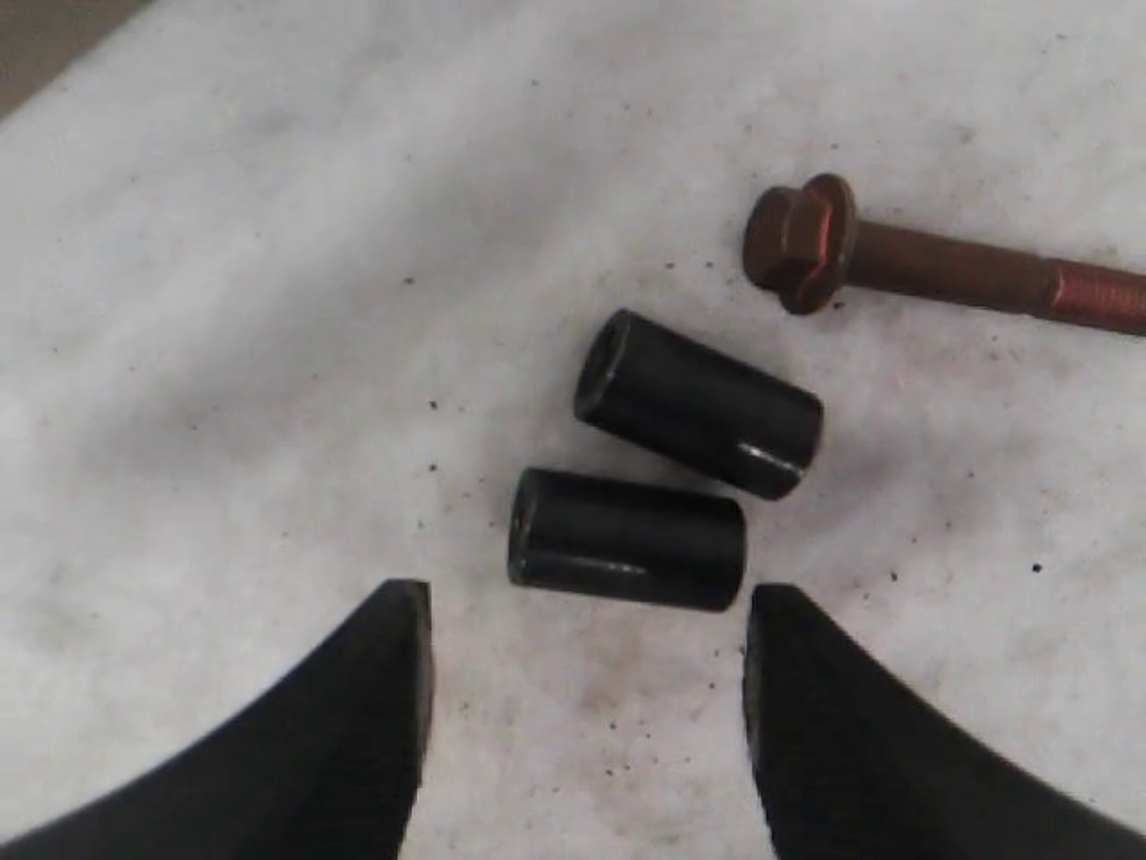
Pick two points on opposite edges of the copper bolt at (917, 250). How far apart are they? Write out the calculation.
True span ≈ 5.2 cm
Edges: (743, 240), (1070, 260)
Span in the image = √((1070 - 743)² + (260 - 240)²) = 328 px
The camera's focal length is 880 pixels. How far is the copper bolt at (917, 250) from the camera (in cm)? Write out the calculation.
Distance from the camera = focal length · true span / span in the image = 880 · 5.2 / 328 = 14.0 cm
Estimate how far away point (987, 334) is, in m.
0.14
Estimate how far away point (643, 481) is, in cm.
14.2
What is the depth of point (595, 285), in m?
0.14
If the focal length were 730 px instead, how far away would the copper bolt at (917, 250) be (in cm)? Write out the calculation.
Distance from the camera = focal length · true span / span in the image = 730 · 5.2 / 328 = 11.6 cm
